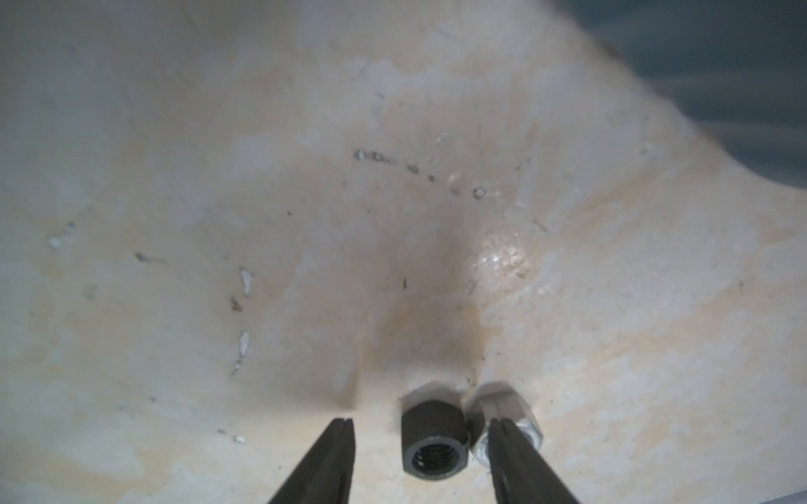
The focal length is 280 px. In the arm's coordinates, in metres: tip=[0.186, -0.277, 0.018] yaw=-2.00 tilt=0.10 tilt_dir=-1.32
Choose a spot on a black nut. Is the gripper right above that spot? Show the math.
Black nut: at (435, 445)
Where the gripper would land: (413, 427)
Offset right in the image: about 0.008 m
Offset up in the image: about -0.010 m
Image right, in the arm's axes = (cos(yaw), sin(yaw)) = (cos(-2.00), sin(-2.00)) = (-0.416, -0.909)
Image up, in the arm's axes = (-sin(yaw), cos(yaw)) = (0.909, -0.416)
Move = offset right * image right + offset up * image up = 0.008 * (-0.416, -0.909) + (-0.010) * (0.909, -0.416) = (-0.012, -0.003) m
Goal = tip + move = (0.186, -0.277) + (-0.012, -0.003) = (0.174, -0.280) m
Distance to move = sqrt((-0.012)^2 + (-0.003)^2) = 0.012 m
Lined up (within 0.02 m)? 0.012 < 0.02, so yes
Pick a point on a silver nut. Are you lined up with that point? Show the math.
Silver nut: at (512, 406)
Where the gripper would land: (413, 427)
Offset right in the image: about 0.035 m
Offset up in the image: about 0.002 m
Image right, in the arm's axes = (cos(yaw), sin(yaw)) = (cos(-2.00), sin(-2.00)) = (-0.416, -0.909)
Image up, in the arm's axes = (-sin(yaw), cos(yaw)) = (0.909, -0.416)
Move = offset right * image right + offset up * image up = 0.035 * (-0.416, -0.909) + 0.002 * (0.909, -0.416) = (-0.013, -0.033) m
Goal = tip + move = (0.186, -0.277) + (-0.013, -0.033) = (0.173, -0.310) m
Distance to move = sqrt((-0.013)^2 + (-0.033)^2) = 0.035 m
Lined up (within 0.02 m)? 0.035 >= 0.02, so no
